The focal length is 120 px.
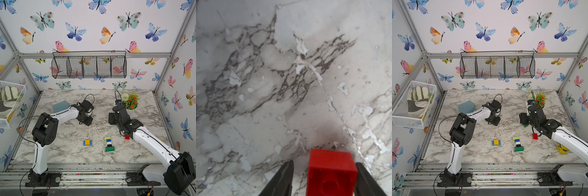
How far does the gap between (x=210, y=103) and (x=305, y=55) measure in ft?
0.265

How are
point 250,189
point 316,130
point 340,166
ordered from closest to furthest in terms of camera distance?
point 340,166
point 316,130
point 250,189

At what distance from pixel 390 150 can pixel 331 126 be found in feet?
0.179

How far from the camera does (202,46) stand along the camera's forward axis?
0.102 m

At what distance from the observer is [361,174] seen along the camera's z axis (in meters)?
0.066

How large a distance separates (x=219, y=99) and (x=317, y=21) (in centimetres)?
9.2

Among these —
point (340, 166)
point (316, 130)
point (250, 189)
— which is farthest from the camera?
point (250, 189)

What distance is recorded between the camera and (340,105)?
0.087 m

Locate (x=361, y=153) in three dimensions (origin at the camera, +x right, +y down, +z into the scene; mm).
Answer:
(57, 44, 88)

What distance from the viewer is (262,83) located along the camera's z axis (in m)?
0.097

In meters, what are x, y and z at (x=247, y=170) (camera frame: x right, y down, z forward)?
(-0.038, 0.058, 0.112)

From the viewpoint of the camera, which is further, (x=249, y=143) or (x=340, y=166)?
(x=249, y=143)

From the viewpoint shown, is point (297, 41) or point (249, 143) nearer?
point (297, 41)

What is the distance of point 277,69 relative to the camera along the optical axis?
0.093 meters

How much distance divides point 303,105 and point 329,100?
21 mm

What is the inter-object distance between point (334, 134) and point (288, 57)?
0.218 feet

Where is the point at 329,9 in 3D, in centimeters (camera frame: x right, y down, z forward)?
(2.5, -5.7, 7.9)

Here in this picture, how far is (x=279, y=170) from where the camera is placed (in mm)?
85

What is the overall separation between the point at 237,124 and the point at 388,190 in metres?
0.141

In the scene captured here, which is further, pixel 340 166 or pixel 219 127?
pixel 219 127

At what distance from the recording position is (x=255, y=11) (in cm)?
9.0

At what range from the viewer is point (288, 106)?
0.096 metres

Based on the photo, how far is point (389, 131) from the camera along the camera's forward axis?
0.081 metres
